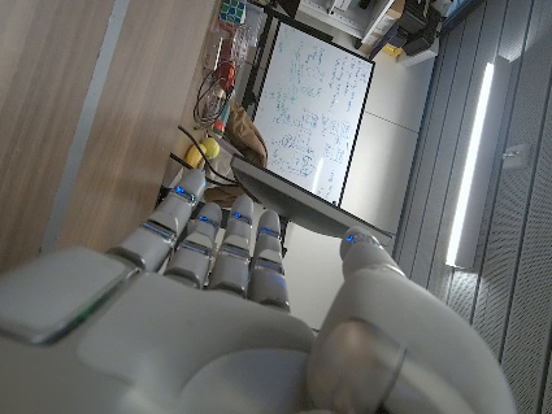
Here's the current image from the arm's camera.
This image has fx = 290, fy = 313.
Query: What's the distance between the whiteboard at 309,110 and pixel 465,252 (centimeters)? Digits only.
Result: 131
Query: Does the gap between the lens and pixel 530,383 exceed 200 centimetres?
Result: no
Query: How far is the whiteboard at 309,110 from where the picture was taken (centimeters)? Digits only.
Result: 207
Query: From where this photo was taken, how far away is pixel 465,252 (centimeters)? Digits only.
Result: 164
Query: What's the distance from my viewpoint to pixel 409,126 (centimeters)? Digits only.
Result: 258
